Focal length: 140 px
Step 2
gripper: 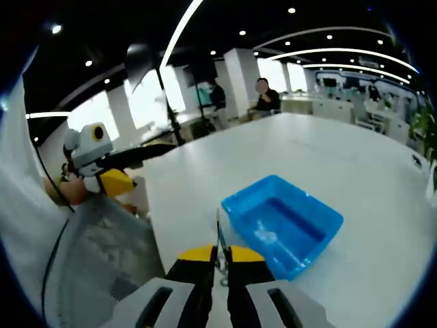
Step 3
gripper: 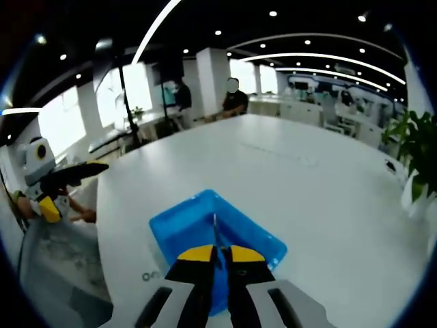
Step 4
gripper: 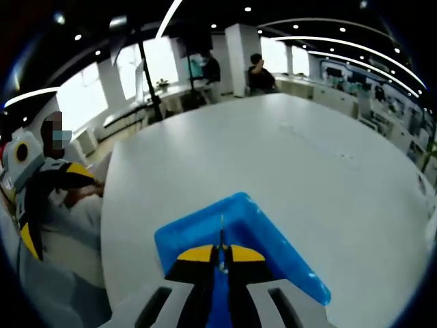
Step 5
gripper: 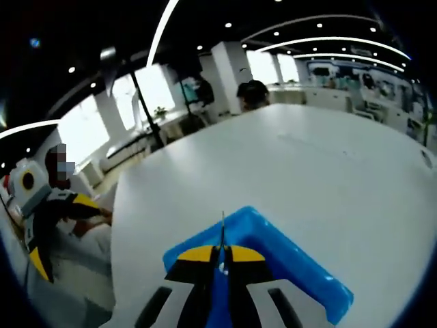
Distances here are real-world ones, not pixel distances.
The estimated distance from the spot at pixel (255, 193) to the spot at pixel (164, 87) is 423.1 cm.
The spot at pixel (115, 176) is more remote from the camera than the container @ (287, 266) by 268.1 cm.
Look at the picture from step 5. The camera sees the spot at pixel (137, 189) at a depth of 40.1 cm.
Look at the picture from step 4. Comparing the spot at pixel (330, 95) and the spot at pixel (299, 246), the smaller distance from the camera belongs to the spot at pixel (299, 246).
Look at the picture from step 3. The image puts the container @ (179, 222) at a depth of 23.1 cm.
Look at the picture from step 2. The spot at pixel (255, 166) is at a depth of 42.1 cm.
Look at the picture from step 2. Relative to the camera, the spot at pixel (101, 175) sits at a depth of 12.4 cm.
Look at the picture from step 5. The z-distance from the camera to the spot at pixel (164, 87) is 328.2 cm.
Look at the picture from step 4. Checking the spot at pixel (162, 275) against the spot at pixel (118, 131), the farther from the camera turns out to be the spot at pixel (118, 131).
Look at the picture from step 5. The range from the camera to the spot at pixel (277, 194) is 24.4 cm.
